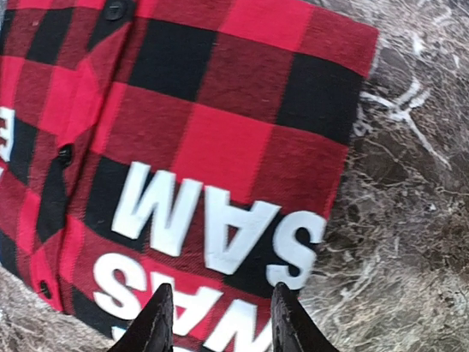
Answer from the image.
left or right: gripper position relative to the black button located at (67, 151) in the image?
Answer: Right
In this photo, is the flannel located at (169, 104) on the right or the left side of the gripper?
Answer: Left
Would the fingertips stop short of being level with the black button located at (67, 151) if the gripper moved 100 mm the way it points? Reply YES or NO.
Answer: NO
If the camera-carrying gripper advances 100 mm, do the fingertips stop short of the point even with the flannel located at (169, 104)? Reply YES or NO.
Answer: NO
